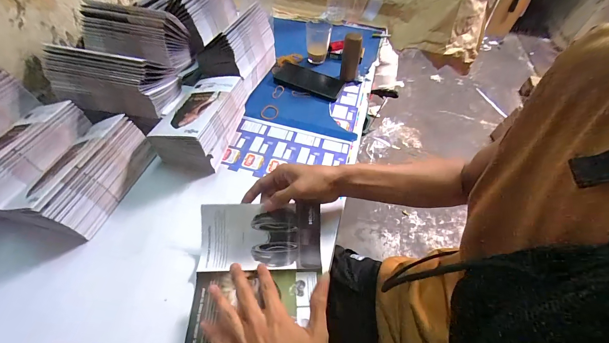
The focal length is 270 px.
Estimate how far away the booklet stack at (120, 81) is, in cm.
47.0
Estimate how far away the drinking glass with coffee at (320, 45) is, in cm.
69.5
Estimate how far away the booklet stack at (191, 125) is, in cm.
49.2
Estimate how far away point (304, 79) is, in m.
0.655
